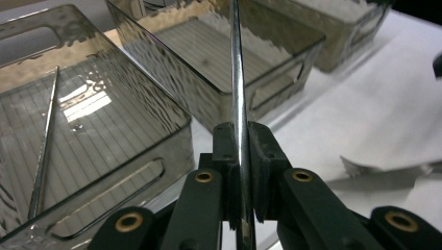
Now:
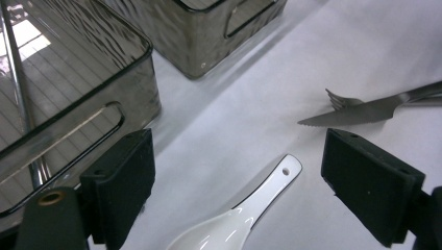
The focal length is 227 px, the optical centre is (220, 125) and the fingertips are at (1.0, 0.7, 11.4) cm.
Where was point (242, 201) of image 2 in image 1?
out of view
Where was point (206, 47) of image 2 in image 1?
[234, 117]
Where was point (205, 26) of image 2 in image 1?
[233, 103]
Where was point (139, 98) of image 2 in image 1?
[178, 155]
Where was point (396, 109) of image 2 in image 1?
[418, 180]
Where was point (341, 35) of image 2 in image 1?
[359, 108]
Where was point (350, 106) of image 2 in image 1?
[369, 174]
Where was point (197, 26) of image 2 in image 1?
[227, 103]
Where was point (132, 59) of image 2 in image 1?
[177, 126]
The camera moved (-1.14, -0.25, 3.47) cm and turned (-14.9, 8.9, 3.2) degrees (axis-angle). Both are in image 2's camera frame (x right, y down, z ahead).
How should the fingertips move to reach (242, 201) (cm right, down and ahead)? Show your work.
Match in image 1: out of view, so can't triangulate
Estimated depth ≈ 16.7 cm
Right of the camera = (x - centre x) · depth / focal length = (242 - 220) · 16.7 / 227 = 1.6 cm
Down from the camera = (y - centre y) · depth / focal length = (201 - 125) · 16.7 / 227 = 5.6 cm
Offset = (right, down, depth) - fingertips = (1.6, 5.6, 16.7) - (1.0, 0.7, 11.4) = (0.6, 4.9, 5.3) cm
Between the fingers? no
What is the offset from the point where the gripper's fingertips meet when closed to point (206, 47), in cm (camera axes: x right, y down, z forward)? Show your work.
Match in image 1: (234, 117)
Lens distortion: small
With the camera's turn undone = (234, 117) rotated by (14.9, -8.9, -3.2) degrees = (196, 56)
Parallax in x = 196 - 206 = -10 px
Pixels from centre = 196 - 220 = -24 px
Depth = (focal length · move right - pixels from centre · move ahead) / parallax = (227 · (-1.14) - (-24) · 3.47) / (-10) = (-258.78 - (-83.28)) / (-10) = -175.5 / (-10) = 17.6 cm
Right of the camera = (x - centre x) · depth / focal length = (206 - 220) · 17.6 / 227 = -1.1 cm
Down from the camera = (y - centre y) · depth / focal length = (47 - 125) · 17.6 / 227 = -6.0 cm
Offset = (right, down, depth) - fingertips = (-1.1, -6.0, 17.6) - (1.0, 0.7, 11.4) = (-2.1, -6.7, 6.2) cm
Between the fingers? no
